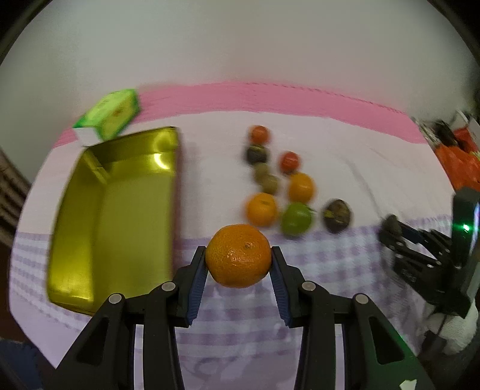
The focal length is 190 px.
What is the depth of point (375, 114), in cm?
38.5
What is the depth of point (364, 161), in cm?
27.8
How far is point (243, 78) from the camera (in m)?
0.390
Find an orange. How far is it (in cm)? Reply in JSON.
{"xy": [237, 255], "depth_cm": 10.0}
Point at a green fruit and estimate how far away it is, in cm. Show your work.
Pixel: (297, 218)
Opposite edges: (293, 235), (300, 202)
Apparent size = √((300 − 293)² + (235 − 202)²) = 34 px
Actual size ≈ 3.6 cm
Depth = focal length × actual size / apparent size = 190 × 3.6 / 34 = 20.1 cm
